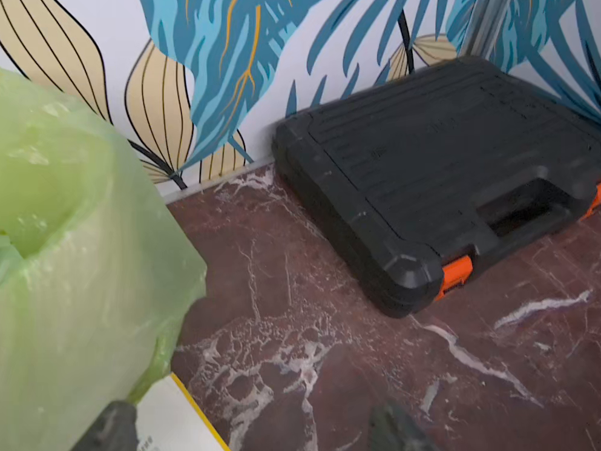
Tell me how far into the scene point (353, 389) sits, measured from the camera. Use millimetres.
422mm

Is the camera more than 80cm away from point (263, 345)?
Nope

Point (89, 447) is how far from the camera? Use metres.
0.076m

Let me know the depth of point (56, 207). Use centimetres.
25.5cm

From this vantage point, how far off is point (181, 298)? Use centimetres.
27.3cm

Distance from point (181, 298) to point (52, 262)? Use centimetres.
10.8cm

